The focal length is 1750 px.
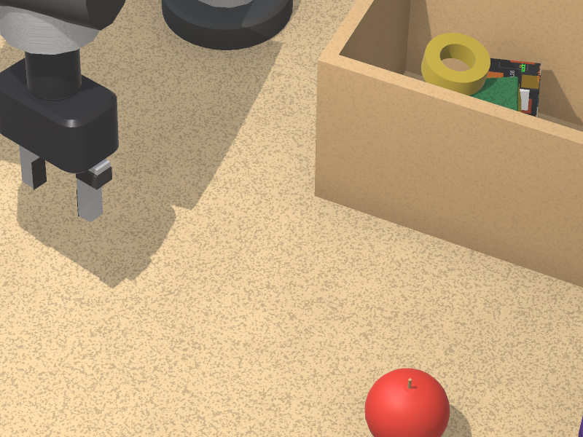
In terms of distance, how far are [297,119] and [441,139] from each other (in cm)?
22.8

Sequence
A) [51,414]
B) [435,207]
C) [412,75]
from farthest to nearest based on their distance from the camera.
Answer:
[412,75] → [435,207] → [51,414]

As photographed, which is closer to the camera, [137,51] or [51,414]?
[51,414]

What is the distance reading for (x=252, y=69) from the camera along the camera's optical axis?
171.5 cm

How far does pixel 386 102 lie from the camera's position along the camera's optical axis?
1.476 meters

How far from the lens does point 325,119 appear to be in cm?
152.4

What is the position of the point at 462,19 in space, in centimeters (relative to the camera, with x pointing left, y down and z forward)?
(-15.9, -18.6, 163.2)

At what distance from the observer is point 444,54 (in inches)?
60.96

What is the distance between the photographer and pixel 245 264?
1.548m

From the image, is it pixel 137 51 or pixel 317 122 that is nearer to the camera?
pixel 317 122

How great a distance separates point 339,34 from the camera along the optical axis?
1.498 meters

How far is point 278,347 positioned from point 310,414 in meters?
0.074

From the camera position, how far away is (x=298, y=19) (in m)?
1.764

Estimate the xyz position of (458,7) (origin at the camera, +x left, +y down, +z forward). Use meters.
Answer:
(-0.155, -0.196, 1.623)

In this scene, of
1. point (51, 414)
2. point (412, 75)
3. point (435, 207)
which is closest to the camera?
point (51, 414)

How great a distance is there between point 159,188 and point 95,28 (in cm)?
34.5

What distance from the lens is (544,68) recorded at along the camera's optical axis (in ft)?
5.350

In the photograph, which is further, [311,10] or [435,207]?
[311,10]

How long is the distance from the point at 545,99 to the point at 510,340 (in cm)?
27.7

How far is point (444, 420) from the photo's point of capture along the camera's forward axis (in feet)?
4.558

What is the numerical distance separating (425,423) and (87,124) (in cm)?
35.2

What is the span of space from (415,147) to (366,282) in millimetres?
129

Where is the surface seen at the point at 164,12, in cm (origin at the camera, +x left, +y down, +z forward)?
(12.7, -20.6, 174.8)
